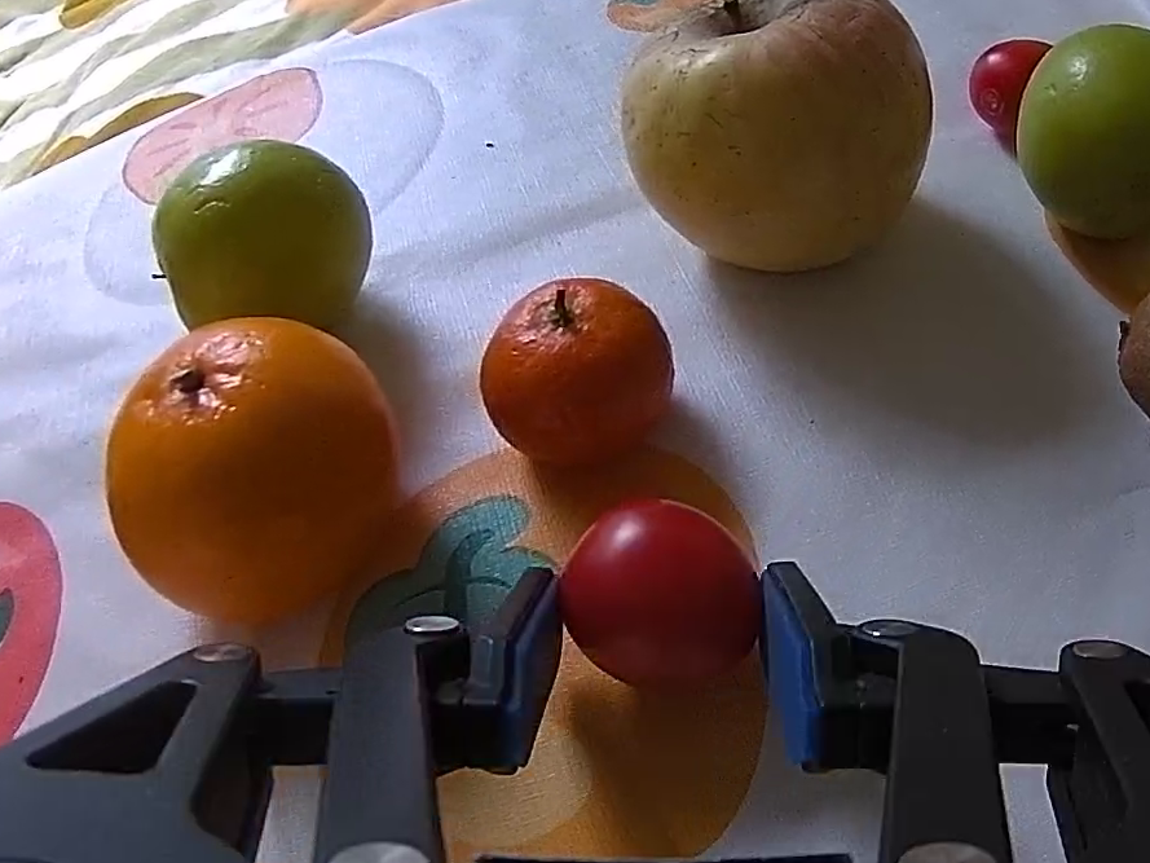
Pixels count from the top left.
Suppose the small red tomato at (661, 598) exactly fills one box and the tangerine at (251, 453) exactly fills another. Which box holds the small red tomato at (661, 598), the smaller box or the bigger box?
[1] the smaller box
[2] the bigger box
[1] the smaller box
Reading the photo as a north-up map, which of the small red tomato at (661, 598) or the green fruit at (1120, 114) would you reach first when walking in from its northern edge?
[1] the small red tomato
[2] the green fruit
[2] the green fruit
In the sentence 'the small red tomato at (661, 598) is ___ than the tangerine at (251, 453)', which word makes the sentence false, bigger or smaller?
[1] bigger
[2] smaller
[1] bigger
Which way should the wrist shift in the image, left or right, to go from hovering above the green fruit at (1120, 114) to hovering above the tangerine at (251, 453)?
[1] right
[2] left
[2] left
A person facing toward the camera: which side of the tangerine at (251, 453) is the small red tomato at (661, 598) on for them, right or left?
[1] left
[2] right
[1] left
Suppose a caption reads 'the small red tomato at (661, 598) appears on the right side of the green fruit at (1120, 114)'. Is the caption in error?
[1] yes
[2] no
[1] yes
